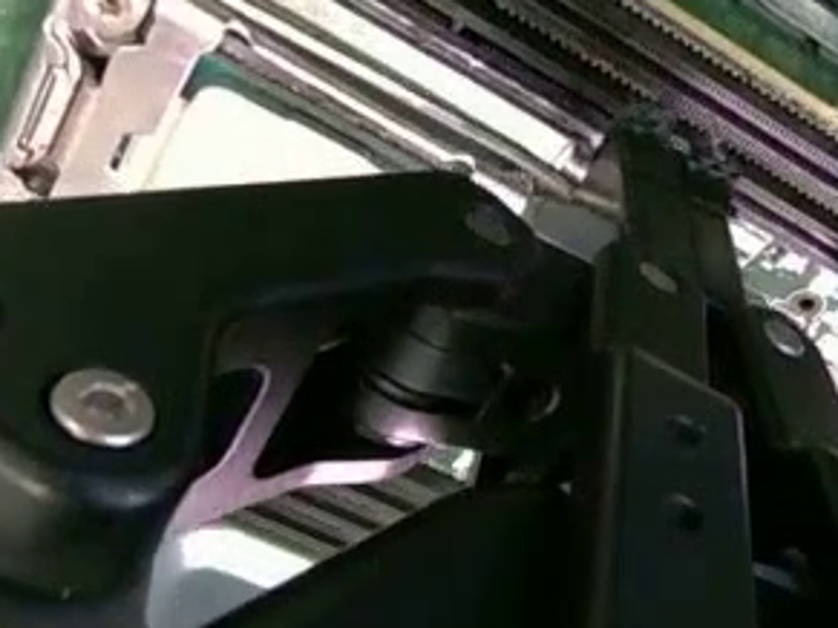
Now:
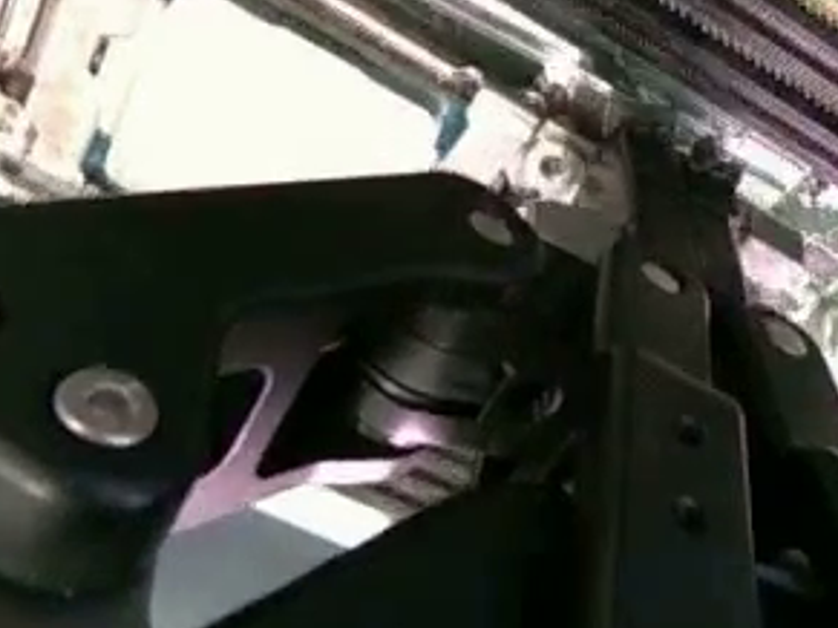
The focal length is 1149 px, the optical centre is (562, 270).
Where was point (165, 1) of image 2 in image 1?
[186, 100]
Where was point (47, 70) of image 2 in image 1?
[70, 166]
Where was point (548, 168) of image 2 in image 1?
hidden
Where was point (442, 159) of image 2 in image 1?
hidden
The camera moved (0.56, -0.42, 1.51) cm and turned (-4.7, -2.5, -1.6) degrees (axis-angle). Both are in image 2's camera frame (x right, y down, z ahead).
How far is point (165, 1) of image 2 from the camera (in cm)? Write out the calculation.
Same point in image 1: (186, 100)
Lens distortion: small
With the camera's turn undone = (186, 100) rotated by (4.7, 2.5, 1.6) degrees = (241, -5)
Shift in x = 241 − 165 = 76 px
Pixels from centre = 241 − 562 = -321 px
Depth = (focal length × move right − pixels from centre × move ahead) ÷ shift = (1149 × 0.56 − (-321) × 1.51) ÷ 76 = (643.44 − (-484.71)) ÷ 76 = 1128.15 ÷ 76 = 14.8 cm
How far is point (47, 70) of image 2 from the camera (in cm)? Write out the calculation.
Same point in image 1: (70, 166)
Lens distortion: small
With the camera's turn undone = (70, 166) rotated by (4.7, 2.5, 1.6) degrees = (128, 60)
Shift in x = 128 − 47 = 81 px
Pixels from centre = 128 − 562 = -434 px
Depth = (focal length × move right − pixels from centre × move ahead) ÷ shift = (1149 × 0.56 − (-434) × 1.51) ÷ 81 = (643.44 − (-655.34)) ÷ 81 = 1298.78 ÷ 81 = 16.0 cm
